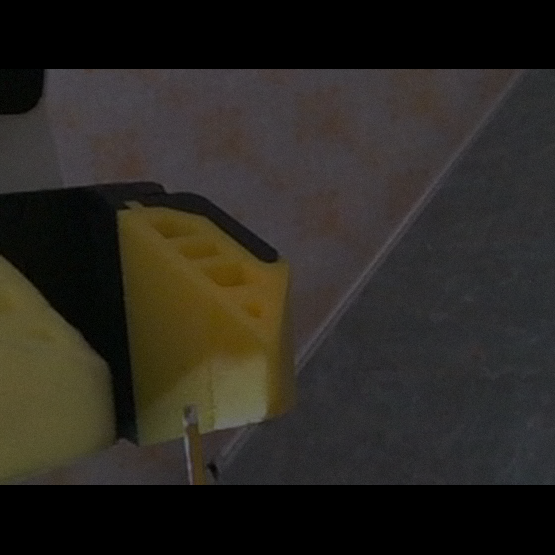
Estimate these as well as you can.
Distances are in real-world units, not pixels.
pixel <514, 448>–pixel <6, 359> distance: 37.4cm
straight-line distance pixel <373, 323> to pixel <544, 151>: 17.9cm
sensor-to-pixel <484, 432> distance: 46.1cm
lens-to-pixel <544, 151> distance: 58.3cm
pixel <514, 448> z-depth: 43.7cm
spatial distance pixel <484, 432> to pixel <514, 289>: 10.5cm
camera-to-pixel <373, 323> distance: 62.3cm
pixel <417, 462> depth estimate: 49.0cm
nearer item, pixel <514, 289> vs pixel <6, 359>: pixel <6, 359>
